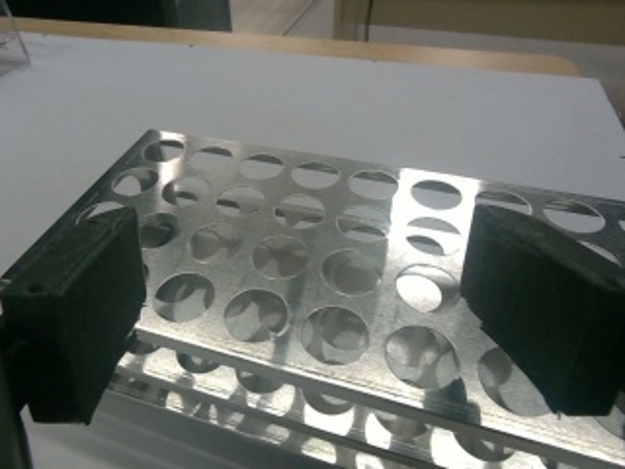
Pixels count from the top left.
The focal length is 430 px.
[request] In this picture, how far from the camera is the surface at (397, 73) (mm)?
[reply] 406 millimeters
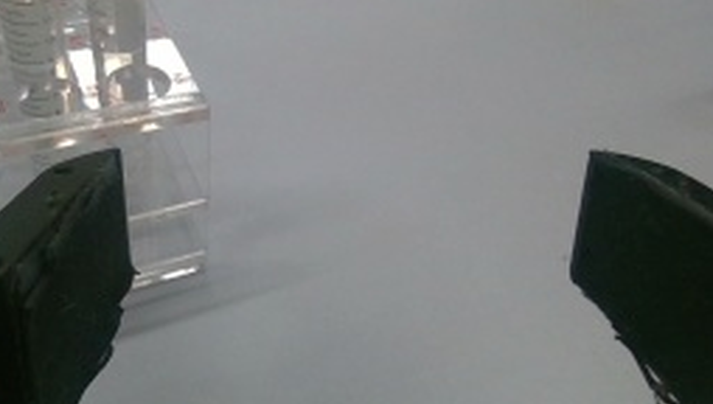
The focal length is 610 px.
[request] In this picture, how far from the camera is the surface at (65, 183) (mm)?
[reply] 78 millimeters
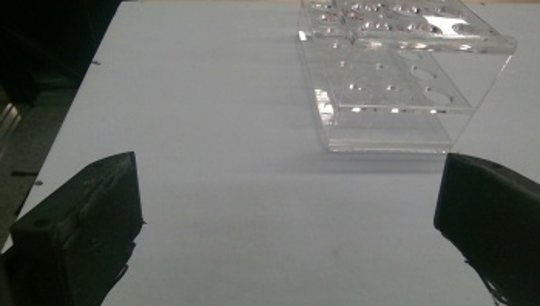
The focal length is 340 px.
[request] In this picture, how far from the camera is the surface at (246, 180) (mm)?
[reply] 186 millimeters
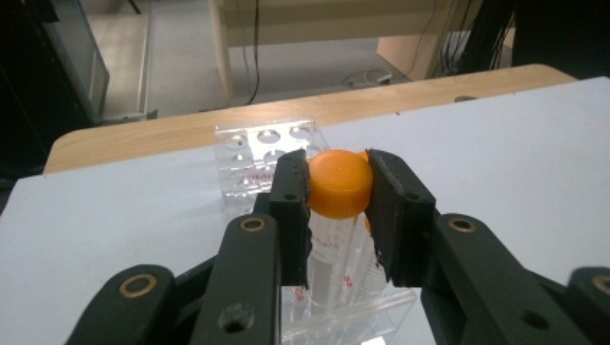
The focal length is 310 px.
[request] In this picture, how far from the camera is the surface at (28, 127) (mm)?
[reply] 1031 millimeters
